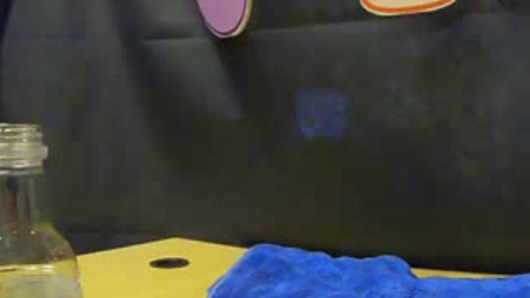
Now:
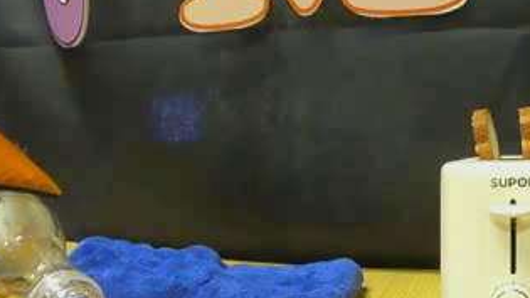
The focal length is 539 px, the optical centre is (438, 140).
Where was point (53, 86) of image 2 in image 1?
[210, 80]
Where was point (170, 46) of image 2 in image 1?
[346, 33]
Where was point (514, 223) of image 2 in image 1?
out of view
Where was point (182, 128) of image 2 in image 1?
[362, 124]
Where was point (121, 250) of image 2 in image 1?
[294, 259]
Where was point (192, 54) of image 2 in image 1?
[371, 42]
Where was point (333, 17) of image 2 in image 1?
out of view
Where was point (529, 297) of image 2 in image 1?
out of view
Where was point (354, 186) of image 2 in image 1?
out of view
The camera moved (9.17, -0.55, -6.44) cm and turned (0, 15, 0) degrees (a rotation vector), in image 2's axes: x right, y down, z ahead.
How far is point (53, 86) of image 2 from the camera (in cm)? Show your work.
Same point in image 1: (210, 80)
Lens distortion: too large to triangulate
Estimated depth: about 69.4 cm
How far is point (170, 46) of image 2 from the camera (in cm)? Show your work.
Same point in image 1: (346, 33)
Lens distortion: too large to triangulate
Estimated depth: about 68.4 cm
